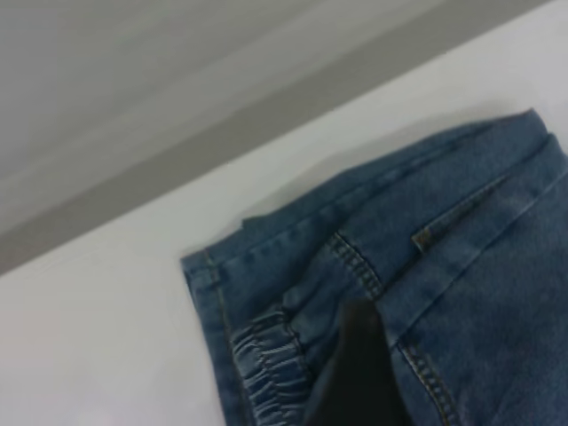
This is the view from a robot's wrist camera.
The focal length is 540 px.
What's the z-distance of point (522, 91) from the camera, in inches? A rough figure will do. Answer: 15 in
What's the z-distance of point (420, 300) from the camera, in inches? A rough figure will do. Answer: 14 in
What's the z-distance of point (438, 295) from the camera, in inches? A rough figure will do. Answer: 14 in
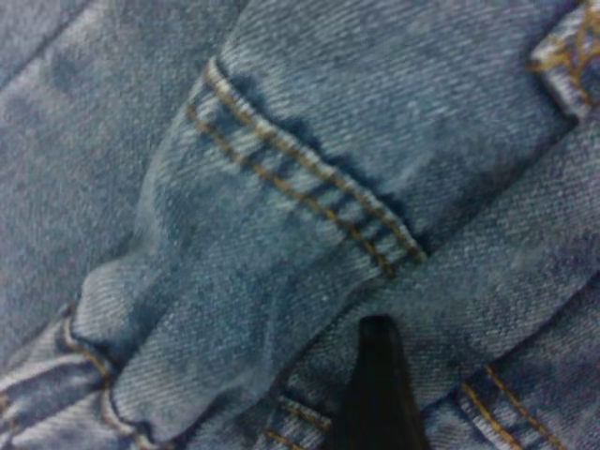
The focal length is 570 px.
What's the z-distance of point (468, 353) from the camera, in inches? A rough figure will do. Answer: 5 in
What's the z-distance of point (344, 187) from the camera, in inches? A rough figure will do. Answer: 4 in
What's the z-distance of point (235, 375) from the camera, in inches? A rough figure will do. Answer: 5 in
